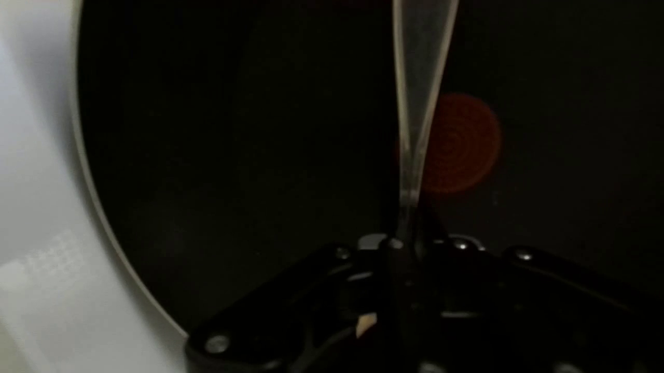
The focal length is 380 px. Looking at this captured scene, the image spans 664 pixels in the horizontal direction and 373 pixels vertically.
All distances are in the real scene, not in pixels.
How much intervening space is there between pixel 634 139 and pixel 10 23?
230 mm

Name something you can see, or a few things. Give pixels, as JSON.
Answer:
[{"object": "metal spoon", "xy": [423, 67]}]

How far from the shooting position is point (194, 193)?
0.159 meters

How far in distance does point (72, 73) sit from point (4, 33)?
0.069 feet

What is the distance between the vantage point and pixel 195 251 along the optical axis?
164 mm

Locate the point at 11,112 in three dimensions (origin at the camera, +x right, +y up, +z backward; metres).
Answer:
(-0.102, 0.024, -0.121)

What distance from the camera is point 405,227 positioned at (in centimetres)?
14.7

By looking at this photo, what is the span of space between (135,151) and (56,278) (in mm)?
52

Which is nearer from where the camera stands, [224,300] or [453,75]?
[453,75]

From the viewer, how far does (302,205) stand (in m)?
0.173

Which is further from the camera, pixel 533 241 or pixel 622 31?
pixel 533 241

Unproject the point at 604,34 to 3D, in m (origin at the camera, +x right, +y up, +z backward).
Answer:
(0.099, 0.056, -0.140)

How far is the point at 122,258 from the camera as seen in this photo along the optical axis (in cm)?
14.9

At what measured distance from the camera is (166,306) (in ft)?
0.521

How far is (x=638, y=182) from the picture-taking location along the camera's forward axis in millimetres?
163

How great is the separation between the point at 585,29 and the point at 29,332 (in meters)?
0.222

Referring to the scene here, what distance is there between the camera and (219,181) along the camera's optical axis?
163 mm

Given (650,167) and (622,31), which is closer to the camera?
(622,31)
